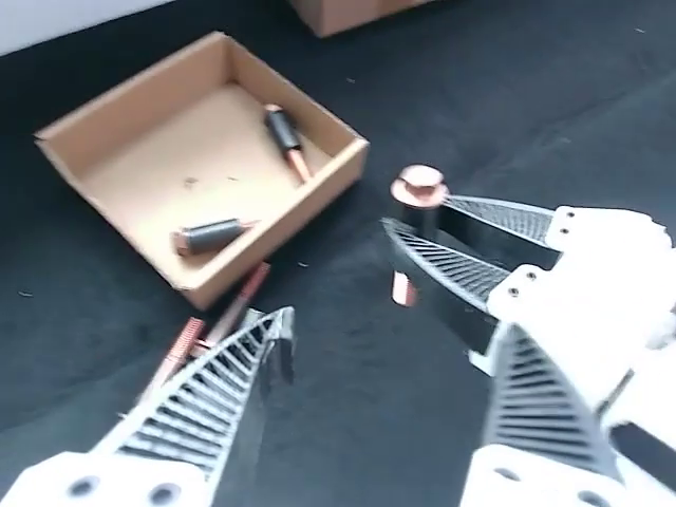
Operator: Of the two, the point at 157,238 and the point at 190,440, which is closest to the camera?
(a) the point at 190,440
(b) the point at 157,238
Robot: a
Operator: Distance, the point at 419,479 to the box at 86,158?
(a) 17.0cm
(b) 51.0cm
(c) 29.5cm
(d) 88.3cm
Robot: c
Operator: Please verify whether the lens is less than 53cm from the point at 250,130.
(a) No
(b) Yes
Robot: b
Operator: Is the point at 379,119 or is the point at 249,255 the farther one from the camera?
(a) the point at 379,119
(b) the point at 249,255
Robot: a
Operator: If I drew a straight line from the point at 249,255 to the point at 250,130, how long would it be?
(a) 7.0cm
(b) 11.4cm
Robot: b
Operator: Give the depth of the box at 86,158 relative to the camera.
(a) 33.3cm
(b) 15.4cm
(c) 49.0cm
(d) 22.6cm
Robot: a
